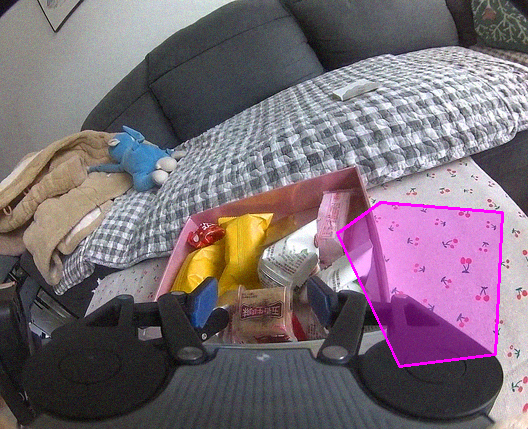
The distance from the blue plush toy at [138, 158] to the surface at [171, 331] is 0.744 m.
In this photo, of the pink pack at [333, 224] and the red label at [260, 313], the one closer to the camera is the red label.
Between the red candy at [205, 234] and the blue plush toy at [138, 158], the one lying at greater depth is the blue plush toy.
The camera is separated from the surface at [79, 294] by 0.675 m.
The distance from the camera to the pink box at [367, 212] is 0.221 m.
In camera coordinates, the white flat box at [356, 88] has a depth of 0.350 m.
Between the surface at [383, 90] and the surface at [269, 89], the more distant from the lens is the surface at [269, 89].
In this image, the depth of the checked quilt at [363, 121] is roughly 0.302 m.
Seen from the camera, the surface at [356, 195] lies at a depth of 0.271 m.
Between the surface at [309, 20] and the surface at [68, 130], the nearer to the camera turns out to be the surface at [309, 20].
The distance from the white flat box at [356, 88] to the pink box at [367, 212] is 0.261 m.
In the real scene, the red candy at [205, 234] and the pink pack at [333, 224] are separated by 0.174 m, point to point.
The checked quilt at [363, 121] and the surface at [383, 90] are 0.105 m apart.
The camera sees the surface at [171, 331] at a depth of 0.066 m.
